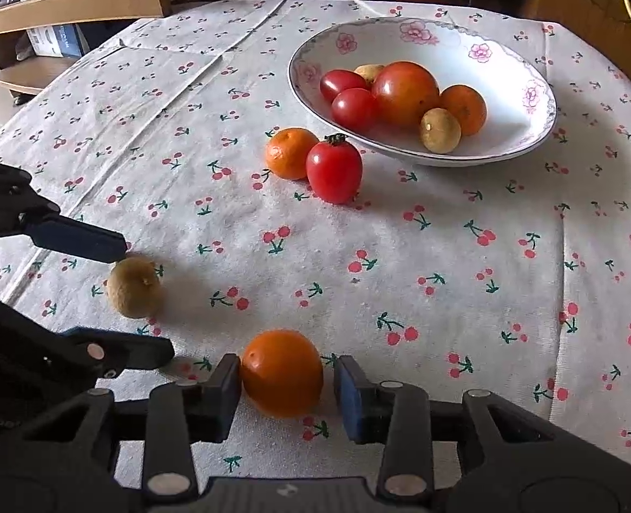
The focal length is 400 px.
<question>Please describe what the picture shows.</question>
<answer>The picture shows black gripper jaws around a round orange fruit on a cherry-patterned tablecloth, with more produce lying nearby and in a decorated bowl.</answer>
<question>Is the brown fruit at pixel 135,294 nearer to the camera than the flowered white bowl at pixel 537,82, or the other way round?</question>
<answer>The brown fruit, it seems.</answer>
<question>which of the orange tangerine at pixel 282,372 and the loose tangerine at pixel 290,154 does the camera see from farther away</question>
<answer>The loose tangerine is farther.</answer>
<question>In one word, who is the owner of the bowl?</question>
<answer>Unknown</answer>
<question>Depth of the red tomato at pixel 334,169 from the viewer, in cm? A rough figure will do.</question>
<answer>Approximately 20 cm.</answer>
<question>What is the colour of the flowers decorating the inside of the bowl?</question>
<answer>Pink</answer>
